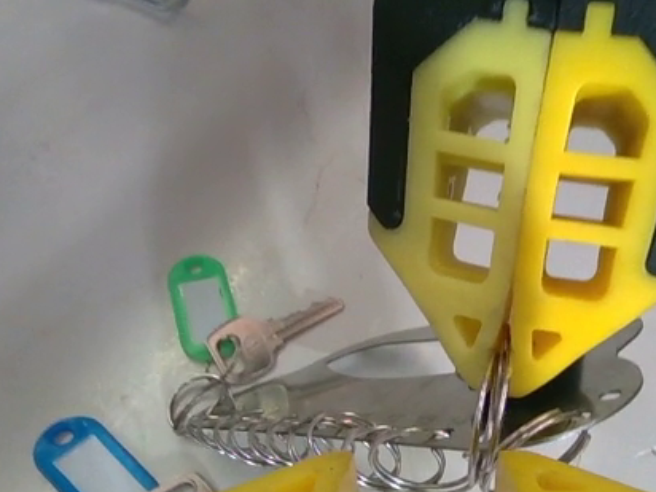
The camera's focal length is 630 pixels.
(1) Gripper needs to go left or right to reach the green tag near <201, 303>?
Solution: Left.
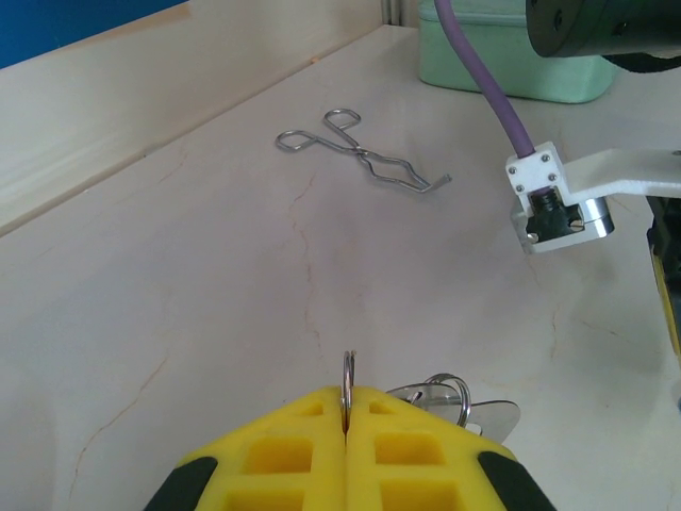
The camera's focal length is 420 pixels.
(2) Gripper needs to go left or right to reach the forceps near <360, 152>?
Solution: Right.
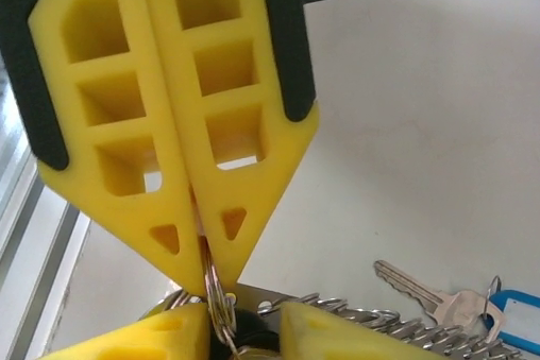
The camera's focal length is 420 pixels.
(3) Gripper needs to go left or right to reach the blue-tagged silver metal key near <434, 298>?
Solution: Right.
